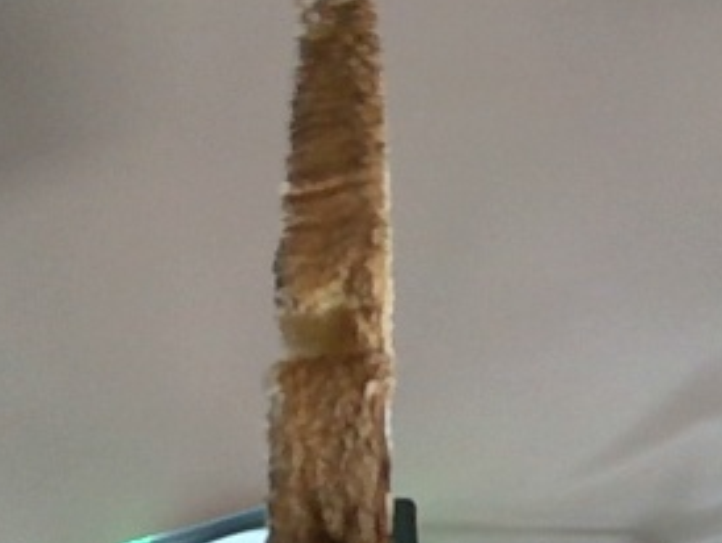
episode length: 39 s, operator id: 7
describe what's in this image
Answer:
A tall, narrow, rough-textured brown object stands in front of a plain greyish background, with part of a dark edge visible at the bottom.
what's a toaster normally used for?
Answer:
browning slices of bread
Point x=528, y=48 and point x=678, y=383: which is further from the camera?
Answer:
point x=678, y=383
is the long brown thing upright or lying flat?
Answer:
upright
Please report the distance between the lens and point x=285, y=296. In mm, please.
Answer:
129 mm
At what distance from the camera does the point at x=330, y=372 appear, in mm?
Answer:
121 mm
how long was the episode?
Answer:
39 s
